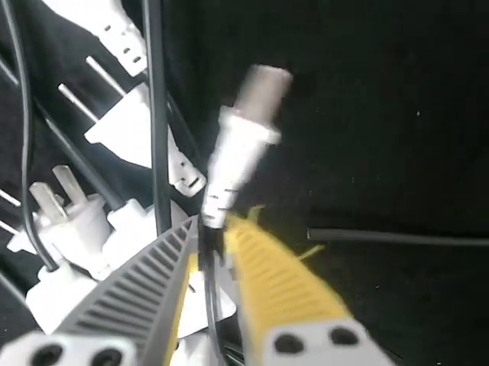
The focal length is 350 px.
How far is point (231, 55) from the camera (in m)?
0.109
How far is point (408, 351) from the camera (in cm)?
15.9
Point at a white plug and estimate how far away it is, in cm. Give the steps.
Location: (226, 171)
Edge pixels: (232, 206), (263, 66)
Size in pixels = sqrt((263 - 232)**2 + (206 - 66)**2) = 143 px
Physical size ~ 5.0 cm
Distance = focal length * physical size / size in pixels = 350 * 5.0 / 143 = 12.2 cm
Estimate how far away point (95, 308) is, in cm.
8.4
